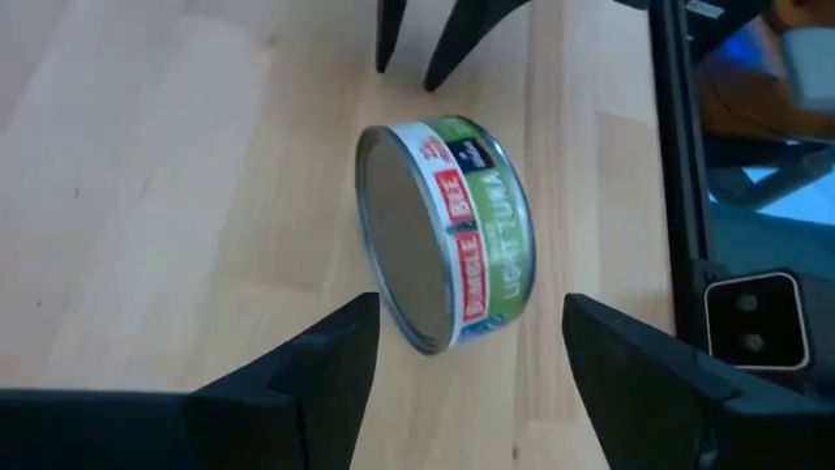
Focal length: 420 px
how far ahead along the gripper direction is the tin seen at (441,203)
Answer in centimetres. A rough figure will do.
Roughly 2 cm.
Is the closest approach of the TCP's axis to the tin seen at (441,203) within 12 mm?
No.
